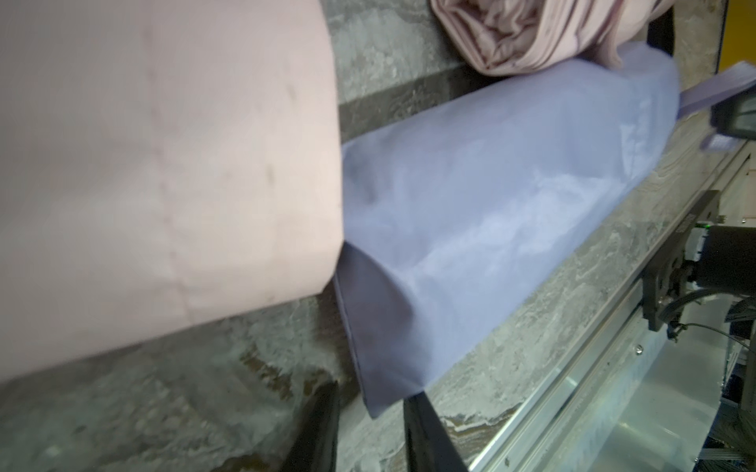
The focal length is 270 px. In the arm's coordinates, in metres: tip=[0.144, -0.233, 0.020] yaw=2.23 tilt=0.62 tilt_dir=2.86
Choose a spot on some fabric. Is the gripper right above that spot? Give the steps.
Fabric: at (481, 187)
Going straight down, the gripper lands at: (371, 391)
Offset right in the picture ≈ 0.020 m
Offset up in the picture ≈ 0.067 m
Picture right, in the arm's axes = (cos(yaw), sin(yaw)) = (cos(2.23), sin(2.23)) = (-0.612, 0.790)
Picture up, in the arm's axes = (-sin(yaw), cos(yaw)) = (-0.790, -0.612)
Move = offset right × picture right + offset up × picture up = 0.020 × (-0.612, 0.790) + 0.067 × (-0.790, -0.612) = (-0.065, -0.025) m
Target = tip + move = (0.144, -0.233) + (-0.065, -0.025) = (0.079, -0.258) m
Distance to move = √((-0.065)² + (-0.025)²) = 0.070 m
Lined up (within 0.02 m)? 0.070 ≥ 0.02, so no
